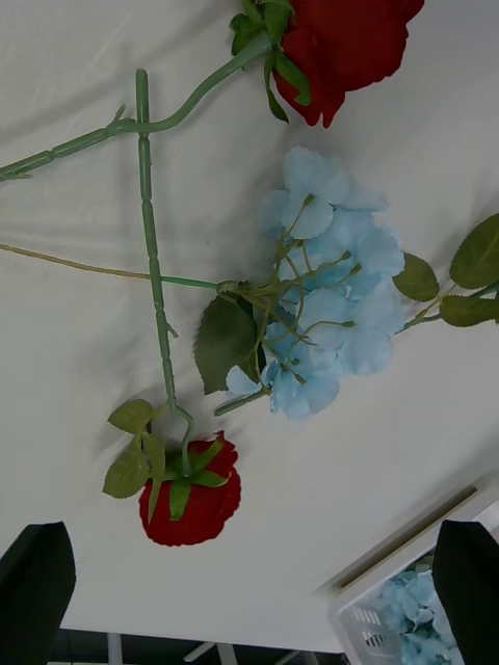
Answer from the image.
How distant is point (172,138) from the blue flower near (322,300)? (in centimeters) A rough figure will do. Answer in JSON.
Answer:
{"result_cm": 13}
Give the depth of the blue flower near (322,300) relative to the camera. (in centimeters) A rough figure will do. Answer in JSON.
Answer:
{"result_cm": 25}
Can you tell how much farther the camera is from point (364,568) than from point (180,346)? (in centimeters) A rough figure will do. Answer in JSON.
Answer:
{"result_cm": 39}
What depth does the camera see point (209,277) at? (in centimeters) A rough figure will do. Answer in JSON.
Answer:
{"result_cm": 29}
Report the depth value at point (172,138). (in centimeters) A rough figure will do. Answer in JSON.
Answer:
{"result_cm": 23}
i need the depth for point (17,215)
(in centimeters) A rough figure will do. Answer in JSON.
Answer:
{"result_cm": 22}
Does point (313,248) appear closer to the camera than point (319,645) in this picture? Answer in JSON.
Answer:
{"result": true}
